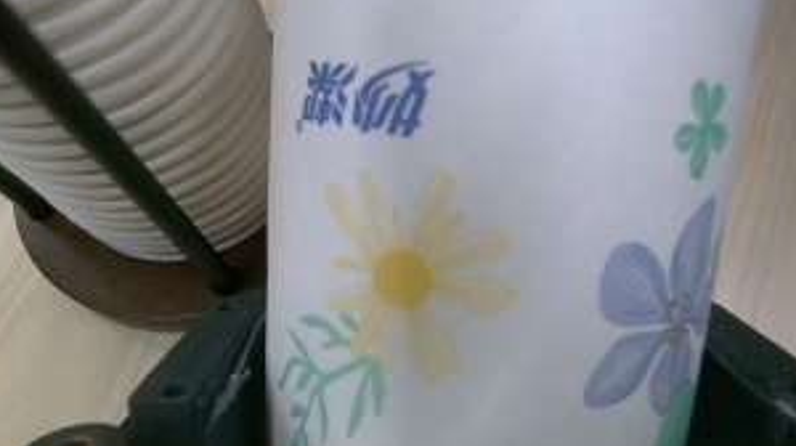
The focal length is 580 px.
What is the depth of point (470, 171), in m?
0.049
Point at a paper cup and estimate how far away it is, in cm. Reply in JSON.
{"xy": [508, 107], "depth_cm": 4.7}
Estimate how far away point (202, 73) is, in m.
0.117
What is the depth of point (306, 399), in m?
0.061
